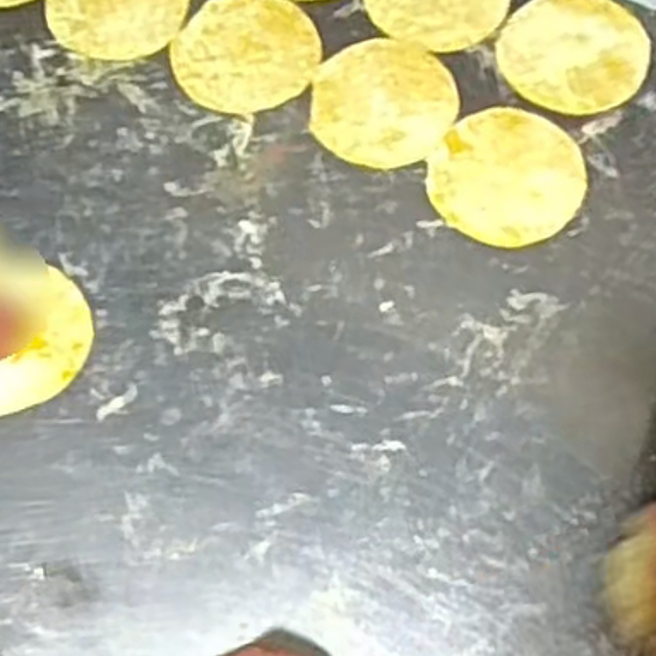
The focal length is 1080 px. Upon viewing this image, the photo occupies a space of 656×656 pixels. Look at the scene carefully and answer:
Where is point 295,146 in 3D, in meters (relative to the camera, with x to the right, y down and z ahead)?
(-0.018, -0.099, 0.592)

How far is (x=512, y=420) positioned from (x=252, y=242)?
0.162 metres

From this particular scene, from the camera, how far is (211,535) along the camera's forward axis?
1.651 feet

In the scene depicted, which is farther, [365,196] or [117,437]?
[365,196]

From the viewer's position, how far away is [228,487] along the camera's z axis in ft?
1.682

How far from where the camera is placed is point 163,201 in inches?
22.73

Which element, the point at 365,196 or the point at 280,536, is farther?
the point at 365,196

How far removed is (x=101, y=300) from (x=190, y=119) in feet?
0.392

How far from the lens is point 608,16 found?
2.058ft

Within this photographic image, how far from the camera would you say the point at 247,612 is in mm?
488

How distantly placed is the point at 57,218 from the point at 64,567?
185 millimetres

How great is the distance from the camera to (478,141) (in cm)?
59.5

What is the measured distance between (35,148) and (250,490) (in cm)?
22.7

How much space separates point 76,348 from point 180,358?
0.174 ft

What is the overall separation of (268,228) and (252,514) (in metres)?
0.154

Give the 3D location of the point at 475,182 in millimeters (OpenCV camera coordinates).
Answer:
(79, -78, 584)

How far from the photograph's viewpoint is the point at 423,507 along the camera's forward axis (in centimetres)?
51.1

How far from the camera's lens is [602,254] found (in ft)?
1.861

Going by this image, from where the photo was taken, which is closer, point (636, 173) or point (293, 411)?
point (293, 411)

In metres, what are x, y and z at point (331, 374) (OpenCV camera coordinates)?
(0.002, 0.023, 0.538)

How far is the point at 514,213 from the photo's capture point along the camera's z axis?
57.5 cm
